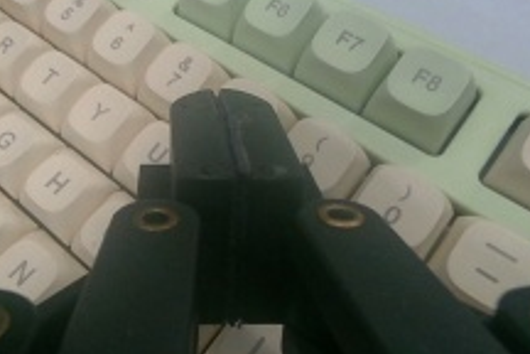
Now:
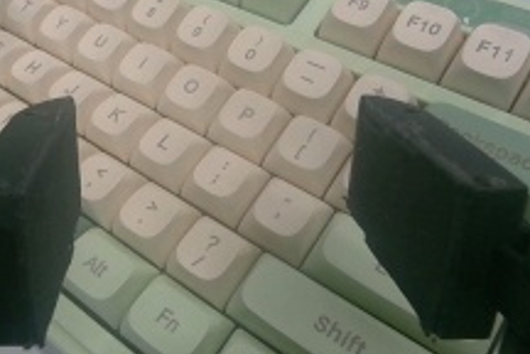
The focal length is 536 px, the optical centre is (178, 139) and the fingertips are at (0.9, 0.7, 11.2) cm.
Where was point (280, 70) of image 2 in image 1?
[446, 250]
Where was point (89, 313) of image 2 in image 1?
out of view
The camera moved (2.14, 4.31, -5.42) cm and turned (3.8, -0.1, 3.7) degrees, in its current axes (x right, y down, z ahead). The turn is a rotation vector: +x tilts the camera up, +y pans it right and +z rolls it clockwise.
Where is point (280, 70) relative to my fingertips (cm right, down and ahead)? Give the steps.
Match in image 1: (446, 250)
Lens distortion: small
With the camera's turn undone = (446, 250) rotated by (-3.8, 0.1, -3.7) degrees = (459, 270)
Disparity in y = 270 − 70 = 200 px
Pixels from centre = 270 − 139 = 131 px
Depth = (focal length × move down − pixels from centre × move ahead) ÷ disparity = (536 × 4.31 − 131 × (-5.42)) ÷ 200 = (2310.16 − (-710.02)) ÷ 200 = 3020.18 ÷ 200 = 15.1 cm
Right of the camera = (x − centre x) × depth ÷ focal length = (280 − 178) × 15.1 ÷ 536 = 2.9 cm
Down from the camera = (y − centre y) × depth ÷ focal length = (70 − 139) × 15.1 ÷ 536 = -1.9 cm
From the fingertips = (right, down, depth) − fingertips = (2.9, -1.9, 15.1) − (0.9, 0.7, 11.2) = (2.0, -2.6, 3.9) cm
If I closed now, would that point be between the fingertips? no
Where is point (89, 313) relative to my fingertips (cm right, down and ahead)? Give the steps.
Match in image 1: out of view, so can't triangulate
Depth ≈ 13.4 cm
Right of the camera = (x − centre x) × depth ÷ focal length = (89 − 178) × 13.4 ÷ 536 = -2.2 cm
Down from the camera = (y − centre y) × depth ÷ focal length = (313 − 139) × 13.4 ÷ 536 = 4.3 cm
From the fingertips = (right, down, depth) − fingertips = (-2.2, 4.3, 13.4) − (0.9, 0.7, 11.2) = (-3.1, 3.6, 2.2) cm
If I closed now, would that point be between the fingertips? no
